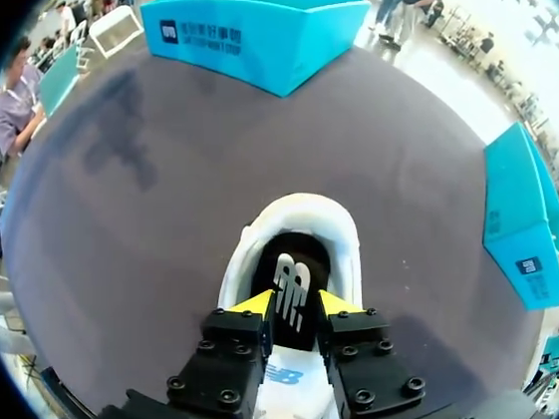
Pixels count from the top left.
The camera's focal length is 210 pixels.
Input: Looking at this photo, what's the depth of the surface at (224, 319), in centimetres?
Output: 7.6
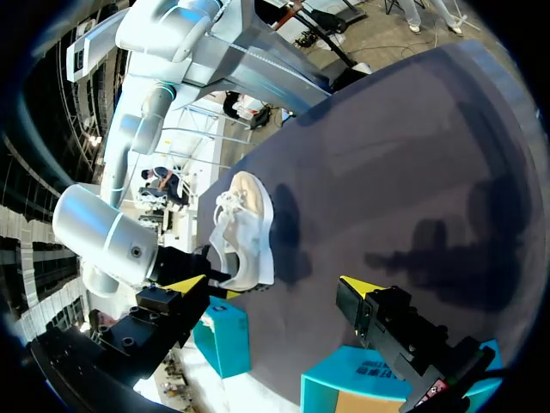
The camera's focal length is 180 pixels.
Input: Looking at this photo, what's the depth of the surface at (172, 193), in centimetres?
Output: 335.2
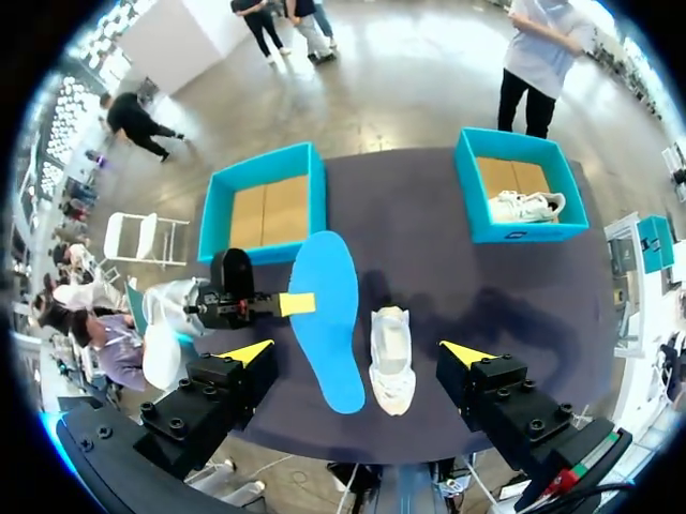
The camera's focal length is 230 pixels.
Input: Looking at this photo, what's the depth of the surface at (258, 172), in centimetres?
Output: 64.1
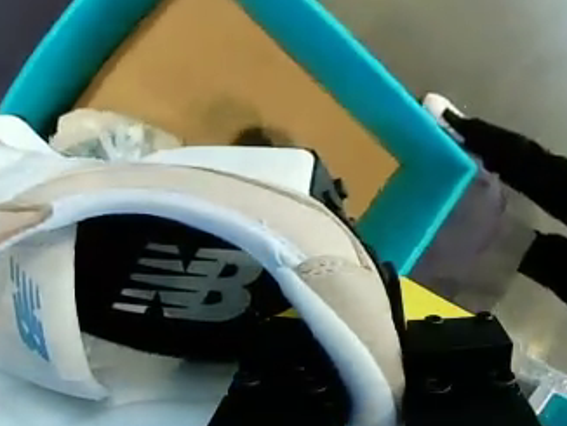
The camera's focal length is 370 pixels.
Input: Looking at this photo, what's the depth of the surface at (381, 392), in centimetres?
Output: 7.6
